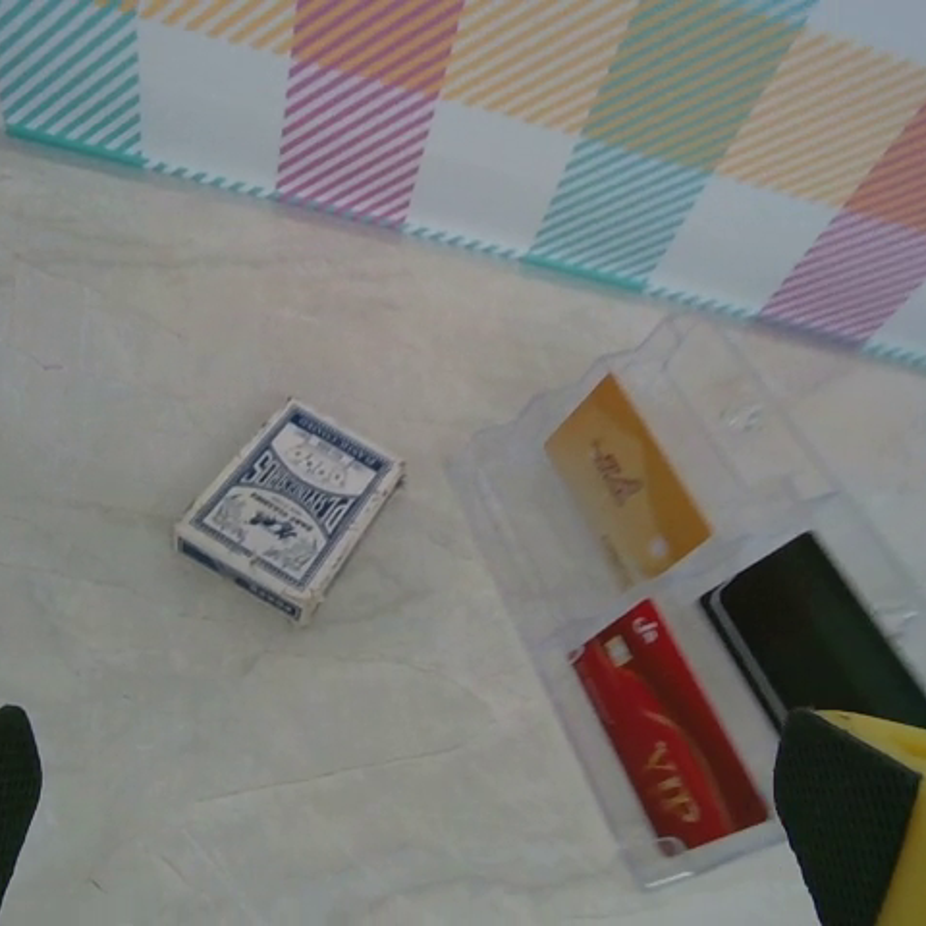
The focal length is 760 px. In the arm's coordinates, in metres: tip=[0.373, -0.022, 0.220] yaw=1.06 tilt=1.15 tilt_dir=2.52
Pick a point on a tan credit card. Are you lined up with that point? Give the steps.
Tan credit card: pixel (631, 496)
Where the gripper would land if lowered vertically: below the image
Error right in the image ≈ 0.138 m
Error up in the image ≈ 0.163 m
Image right, in the arm's axes = (cos(yaw), sin(yaw)) = (cos(1.06), sin(1.06)) = (0.489, 0.872)
Image up, in the arm's axes = (-sin(yaw), cos(yaw)) = (-0.872, 0.489)
Move = error right × image right + error up × image up = 0.138 × (0.489, 0.872) + 0.163 × (-0.872, 0.489) = (-0.075, 0.200) m
Target = tip + move = (0.373, -0.022) + (-0.075, 0.200) = (0.298, 0.178) m
Distance to move = √((-0.075)² + 0.200²) = 0.214 m
Lined up (within 0.02 m)? 0.214 ≥ 0.02, so no
